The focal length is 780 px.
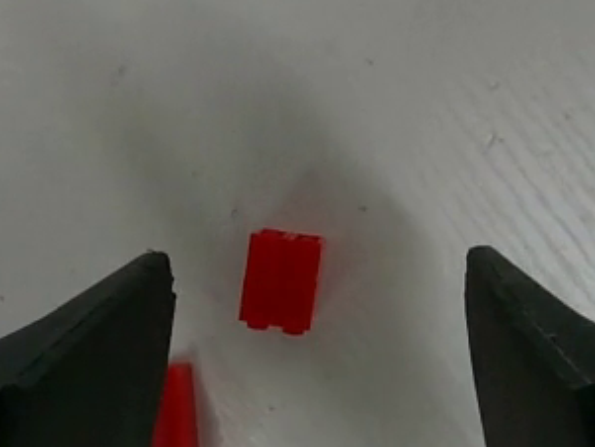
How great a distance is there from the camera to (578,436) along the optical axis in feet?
0.248

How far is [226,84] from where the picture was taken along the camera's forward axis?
0.606ft

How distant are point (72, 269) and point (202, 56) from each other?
60 millimetres

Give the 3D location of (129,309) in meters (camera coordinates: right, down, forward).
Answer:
(-0.025, 0.013, 0.122)

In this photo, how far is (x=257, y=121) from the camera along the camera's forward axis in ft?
0.606

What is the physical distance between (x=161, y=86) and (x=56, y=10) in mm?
31

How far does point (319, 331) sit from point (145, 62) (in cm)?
7.6

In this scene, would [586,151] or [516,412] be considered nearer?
[516,412]

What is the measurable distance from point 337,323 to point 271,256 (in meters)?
0.026

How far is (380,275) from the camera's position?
185mm

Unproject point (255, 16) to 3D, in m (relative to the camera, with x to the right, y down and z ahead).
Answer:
(-0.010, -0.049, 0.183)

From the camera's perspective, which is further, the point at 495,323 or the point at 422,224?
the point at 422,224

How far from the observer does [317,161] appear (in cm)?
18.4

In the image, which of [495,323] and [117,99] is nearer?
[495,323]

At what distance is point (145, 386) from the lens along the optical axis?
13.0cm

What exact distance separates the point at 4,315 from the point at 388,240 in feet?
0.309

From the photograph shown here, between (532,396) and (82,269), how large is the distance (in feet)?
0.414

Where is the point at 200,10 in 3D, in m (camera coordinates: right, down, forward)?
(-0.023, -0.051, 0.184)

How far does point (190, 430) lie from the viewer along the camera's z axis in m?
0.187

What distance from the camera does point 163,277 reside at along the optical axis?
0.143 m

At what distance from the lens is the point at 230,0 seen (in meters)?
0.183
